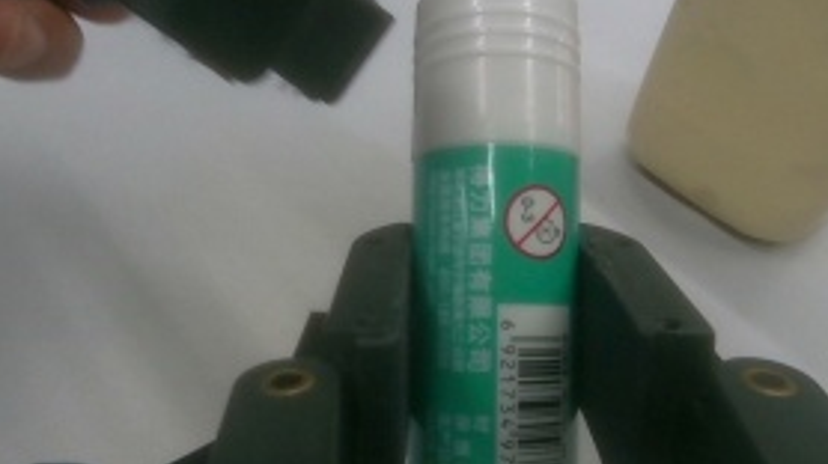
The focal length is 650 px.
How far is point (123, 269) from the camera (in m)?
0.206
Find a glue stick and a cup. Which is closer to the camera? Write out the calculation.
Glue stick: at (498, 37), depth ~ 7.6 cm
Cup: at (823, 25), depth ~ 19.4 cm
Compare the depths: 7.6 < 19.4
Closer: glue stick
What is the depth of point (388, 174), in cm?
25.5
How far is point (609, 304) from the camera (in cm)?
7.5
